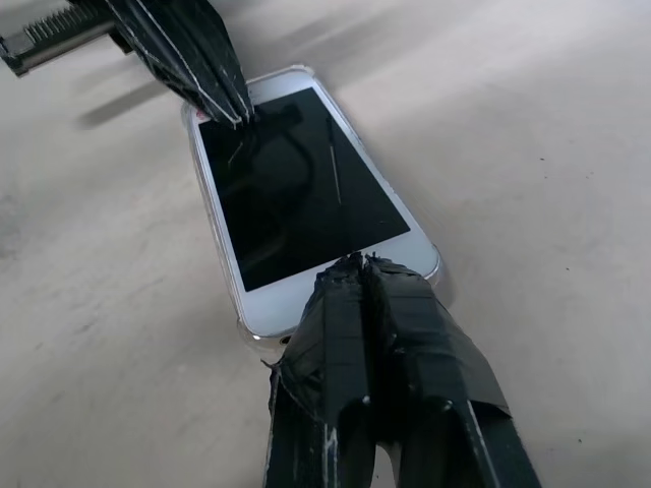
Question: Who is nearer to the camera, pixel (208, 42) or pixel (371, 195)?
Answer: pixel (371, 195)

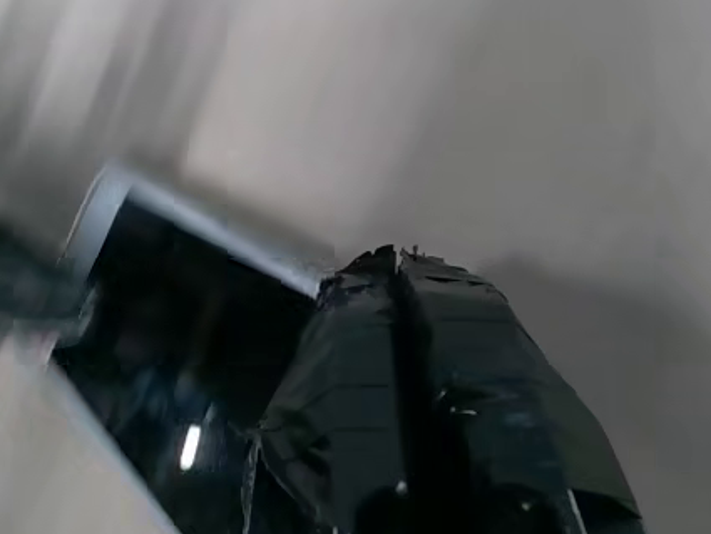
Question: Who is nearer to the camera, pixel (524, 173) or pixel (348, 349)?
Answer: pixel (348, 349)

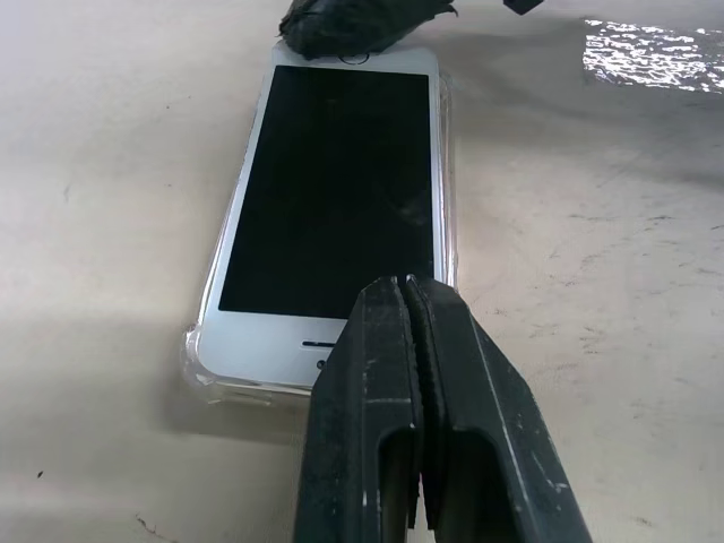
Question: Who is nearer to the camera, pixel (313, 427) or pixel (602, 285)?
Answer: pixel (313, 427)

